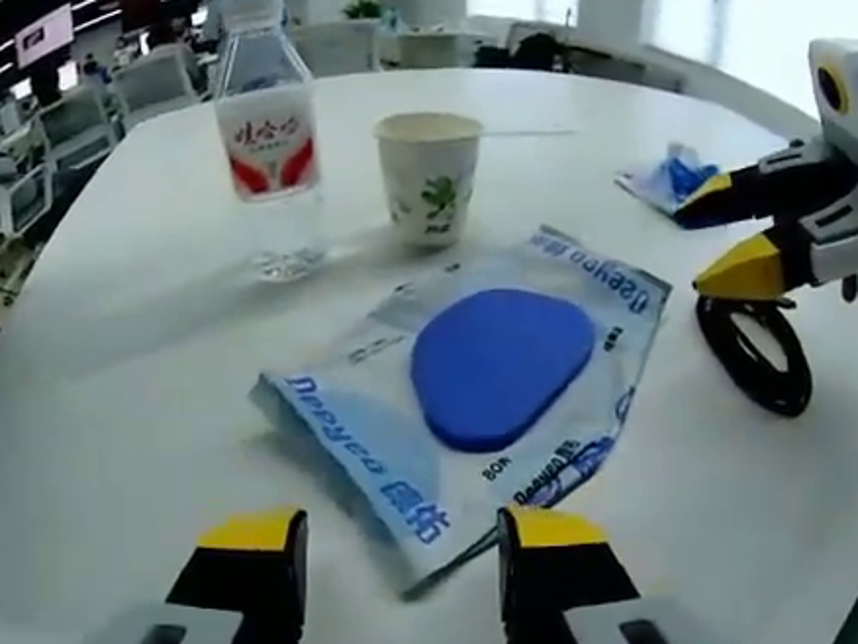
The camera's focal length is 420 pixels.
* **the paper cup_width:** 57 millimetres
